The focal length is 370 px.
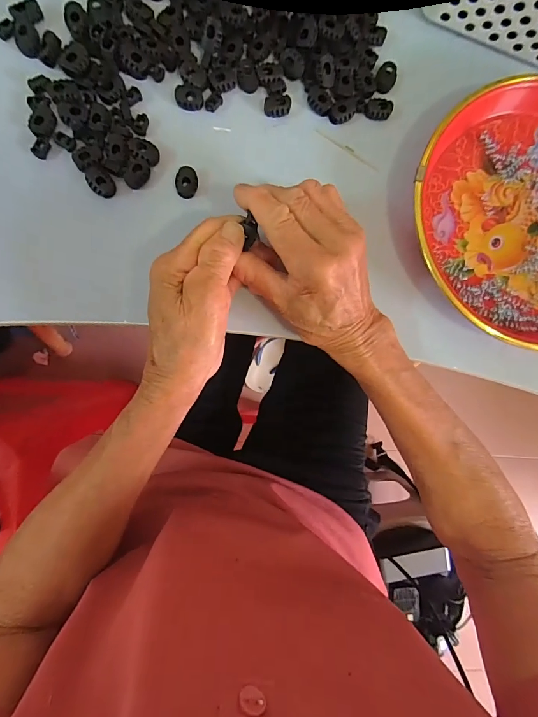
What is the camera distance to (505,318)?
306mm

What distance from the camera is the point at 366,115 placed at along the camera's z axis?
12.14 inches

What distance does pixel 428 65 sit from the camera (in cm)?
31.2

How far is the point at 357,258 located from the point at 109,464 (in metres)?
0.21

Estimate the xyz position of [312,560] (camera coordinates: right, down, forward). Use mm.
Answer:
(36, 166, 302)

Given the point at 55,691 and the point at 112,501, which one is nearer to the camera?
the point at 55,691

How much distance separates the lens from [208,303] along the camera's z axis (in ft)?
0.73

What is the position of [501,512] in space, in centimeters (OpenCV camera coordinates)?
(17.3, 11.5, 27.4)

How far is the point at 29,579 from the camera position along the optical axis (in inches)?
9.45

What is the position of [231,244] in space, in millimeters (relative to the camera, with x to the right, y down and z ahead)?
(-24, -73, 236)

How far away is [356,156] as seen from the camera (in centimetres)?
31.0

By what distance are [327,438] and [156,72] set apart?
40.5 centimetres

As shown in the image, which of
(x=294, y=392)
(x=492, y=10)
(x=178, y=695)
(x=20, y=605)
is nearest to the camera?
(x=178, y=695)

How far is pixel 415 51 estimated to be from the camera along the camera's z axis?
30.8 centimetres

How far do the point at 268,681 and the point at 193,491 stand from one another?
0.17 m

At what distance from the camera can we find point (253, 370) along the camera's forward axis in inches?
37.64

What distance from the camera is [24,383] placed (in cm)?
93.2

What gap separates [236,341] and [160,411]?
0.25m

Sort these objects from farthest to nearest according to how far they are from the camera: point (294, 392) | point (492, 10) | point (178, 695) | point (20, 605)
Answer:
point (294, 392) → point (492, 10) → point (20, 605) → point (178, 695)

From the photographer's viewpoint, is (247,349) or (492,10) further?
(247,349)

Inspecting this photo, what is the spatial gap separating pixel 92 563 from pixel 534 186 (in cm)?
46.1

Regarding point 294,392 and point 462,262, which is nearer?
point 462,262

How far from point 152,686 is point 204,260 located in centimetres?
22.1
